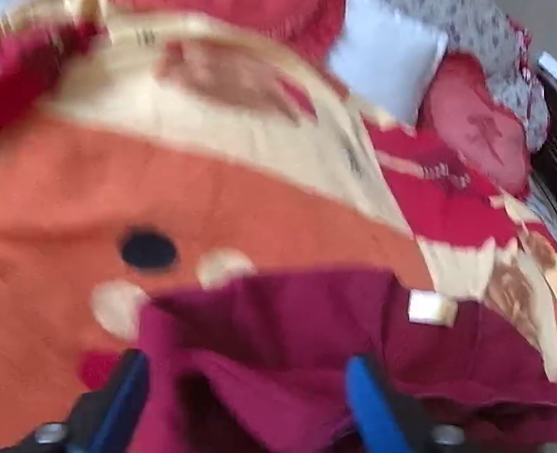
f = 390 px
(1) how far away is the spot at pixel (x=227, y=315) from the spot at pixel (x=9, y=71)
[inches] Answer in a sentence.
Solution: They're about 8.8 inches apart.
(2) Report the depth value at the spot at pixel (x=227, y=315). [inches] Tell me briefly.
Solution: Estimated at 8.0 inches.
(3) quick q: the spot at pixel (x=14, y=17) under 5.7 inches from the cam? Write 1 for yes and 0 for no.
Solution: 0
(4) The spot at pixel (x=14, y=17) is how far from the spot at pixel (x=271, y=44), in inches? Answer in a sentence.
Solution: They're about 11.6 inches apart.
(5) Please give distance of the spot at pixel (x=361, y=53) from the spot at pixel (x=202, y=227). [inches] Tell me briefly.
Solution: Best guess: 22.6 inches.
